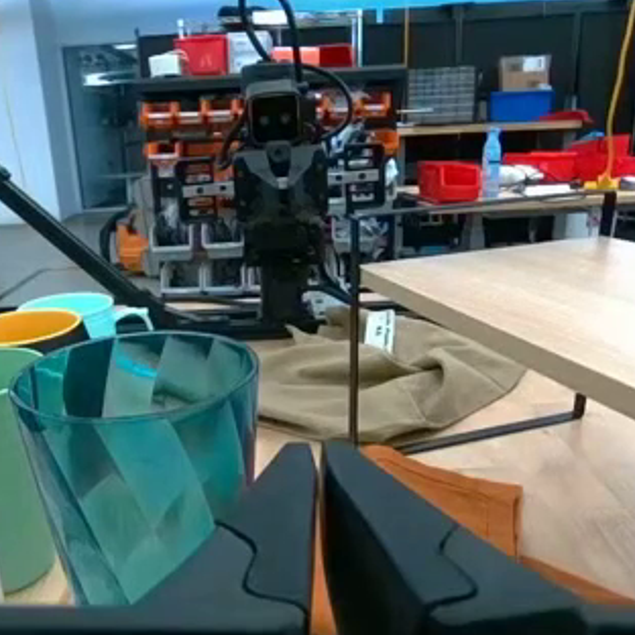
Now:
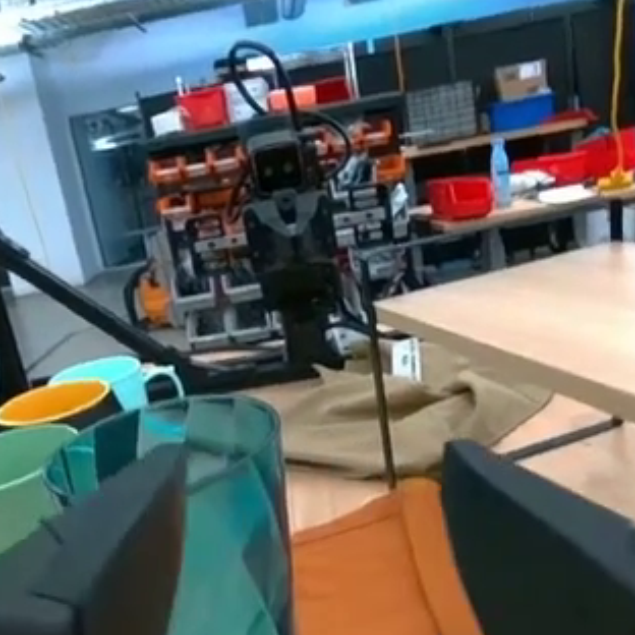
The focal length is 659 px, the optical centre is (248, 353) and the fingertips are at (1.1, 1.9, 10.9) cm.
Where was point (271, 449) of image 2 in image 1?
[247, 390]
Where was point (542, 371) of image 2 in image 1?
[519, 347]
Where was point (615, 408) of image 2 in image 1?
[588, 388]
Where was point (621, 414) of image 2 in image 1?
[588, 397]
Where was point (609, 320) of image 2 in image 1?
[586, 306]
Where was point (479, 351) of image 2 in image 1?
[459, 321]
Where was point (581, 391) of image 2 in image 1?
[555, 370]
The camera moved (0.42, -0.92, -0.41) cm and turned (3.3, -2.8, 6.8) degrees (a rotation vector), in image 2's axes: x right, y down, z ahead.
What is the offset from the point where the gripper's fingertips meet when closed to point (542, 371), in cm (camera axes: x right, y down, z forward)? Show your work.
In image 1: (519, 347)
Lens distortion: small
Corrected for the turn = (519, 347) rotated by (-3.3, 2.8, -6.8) degrees = (557, 350)
Disparity in y = 350 - 371 = -21 px
Pixels from centre = 350 - 353 = -3 px
Depth = (focal length * move down - pixels from centre * move ahead) / disparity = (659 * (-0.92) - (-3) * (-0.41)) / (-21) = (-606.28 - 1.23) / (-21) = -607.51 / (-21) = 28.9 cm
Right of the camera = (x - centre x) * depth / focal length = (542 - 248) * 28.9 / 659 = 12.9 cm
Down from the camera = (y - centre y) * depth / focal length = (371 - 353) * 28.9 / 659 = 0.8 cm
From the fingertips = (right, down, depth) - fingertips = (12.9, 0.8, 28.9) - (1.1, 1.9, 10.9) = (11.8, -1.1, 18.0) cm
If I closed now, would that point be between the fingertips? no
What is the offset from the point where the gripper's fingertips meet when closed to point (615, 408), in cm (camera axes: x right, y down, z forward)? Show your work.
In image 1: (588, 388)
Lens distortion: small
Corrected for the turn = (588, 388) rotated by (-3.3, 2.8, -6.8) degrees = (635, 384)
Disparity in y = 384 - 408 = -24 px
Pixels from centre = 384 - 353 = 31 px
Depth = (focal length * move down - pixels from centre * move ahead) / disparity = (659 * (-0.92) - 31 * (-0.41)) / (-24) = (-606.28 - (-12.71)) / (-24) = -593.57 / (-24) = 24.7 cm
Right of the camera = (x - centre x) * depth / focal length = (615 - 248) * 24.7 / 659 = 13.8 cm
Down from the camera = (y - centre y) * depth / focal length = (408 - 353) * 24.7 / 659 = 2.1 cm
From the fingertips = (right, down, depth) - fingertips = (13.8, 2.1, 24.7) - (1.1, 1.9, 10.9) = (12.7, 0.2, 13.8) cm
If I closed now, would that point be between the fingertips? no
